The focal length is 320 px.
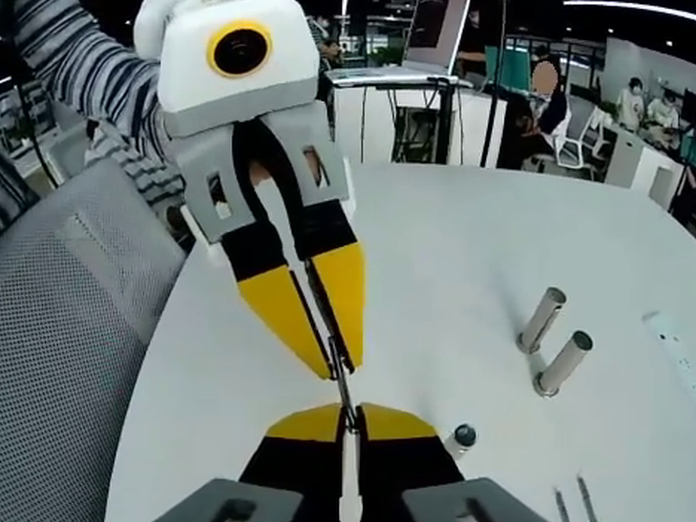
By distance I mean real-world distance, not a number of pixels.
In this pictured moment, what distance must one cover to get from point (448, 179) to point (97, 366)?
583 mm

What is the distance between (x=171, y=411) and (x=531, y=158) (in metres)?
2.660

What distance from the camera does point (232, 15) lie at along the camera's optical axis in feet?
0.286

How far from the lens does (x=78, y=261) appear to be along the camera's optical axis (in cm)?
21.4

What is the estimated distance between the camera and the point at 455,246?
1.235 ft

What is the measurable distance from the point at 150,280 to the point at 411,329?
0.274m

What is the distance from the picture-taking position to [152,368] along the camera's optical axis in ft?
0.736

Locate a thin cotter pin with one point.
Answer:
(342,388)

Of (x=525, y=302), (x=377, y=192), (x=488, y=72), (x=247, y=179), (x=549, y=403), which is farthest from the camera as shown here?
(x=488, y=72)

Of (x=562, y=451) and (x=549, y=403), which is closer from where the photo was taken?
(x=562, y=451)

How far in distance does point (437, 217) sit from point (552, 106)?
7.489 ft

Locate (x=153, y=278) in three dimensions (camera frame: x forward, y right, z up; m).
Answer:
(0.301, -0.214, -0.019)

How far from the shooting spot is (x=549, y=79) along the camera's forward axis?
154.0 centimetres

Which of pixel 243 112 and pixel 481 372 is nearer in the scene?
pixel 243 112

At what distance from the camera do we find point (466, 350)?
0.830 ft

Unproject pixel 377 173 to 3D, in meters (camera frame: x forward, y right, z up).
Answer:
(0.551, 0.053, 0.157)

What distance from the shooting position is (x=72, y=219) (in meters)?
0.216

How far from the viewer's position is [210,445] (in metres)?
0.179
